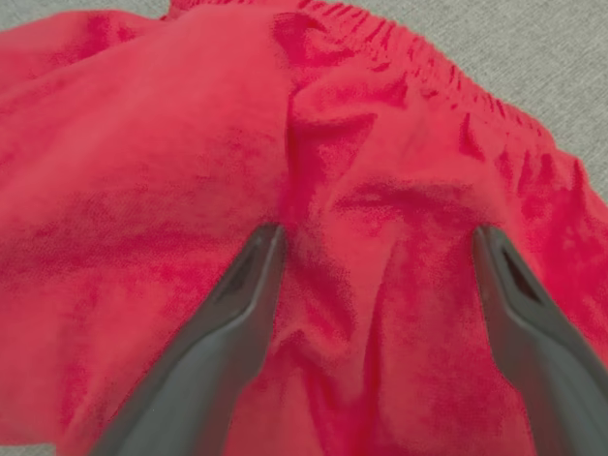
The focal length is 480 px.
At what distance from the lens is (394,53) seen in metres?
0.118

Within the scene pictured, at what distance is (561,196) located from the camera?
0.115 metres

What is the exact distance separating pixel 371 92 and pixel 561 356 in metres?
0.071

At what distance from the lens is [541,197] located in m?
0.115

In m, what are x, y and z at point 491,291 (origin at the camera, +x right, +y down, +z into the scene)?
(0.034, 0.011, 0.082)

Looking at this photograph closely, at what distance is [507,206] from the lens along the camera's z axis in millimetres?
105

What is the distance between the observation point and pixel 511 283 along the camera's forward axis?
0.078m

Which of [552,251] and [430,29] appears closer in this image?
[552,251]

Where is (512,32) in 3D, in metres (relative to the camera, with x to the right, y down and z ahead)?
(0.098, -0.092, 0.207)

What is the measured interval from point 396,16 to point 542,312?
181mm

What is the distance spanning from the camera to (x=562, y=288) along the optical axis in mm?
108

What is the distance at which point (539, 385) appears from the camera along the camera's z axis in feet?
0.217

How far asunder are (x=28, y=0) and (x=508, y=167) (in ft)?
0.805

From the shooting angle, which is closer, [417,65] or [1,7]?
[417,65]

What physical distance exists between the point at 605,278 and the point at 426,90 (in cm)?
6.3

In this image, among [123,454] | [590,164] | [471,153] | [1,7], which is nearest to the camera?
[123,454]

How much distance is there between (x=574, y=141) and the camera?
18.7cm

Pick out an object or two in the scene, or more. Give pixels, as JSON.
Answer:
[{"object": "red cloth", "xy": [134, 172]}]
